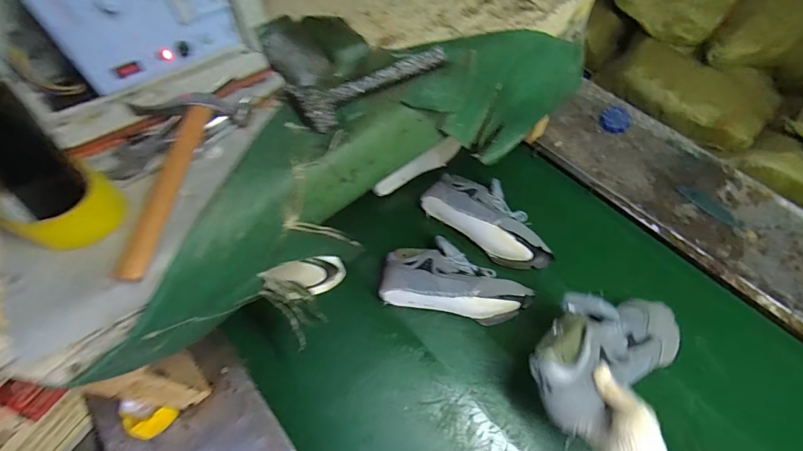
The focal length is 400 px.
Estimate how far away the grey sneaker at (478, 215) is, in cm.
81.8
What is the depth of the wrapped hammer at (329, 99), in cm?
50.0
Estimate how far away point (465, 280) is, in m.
0.71
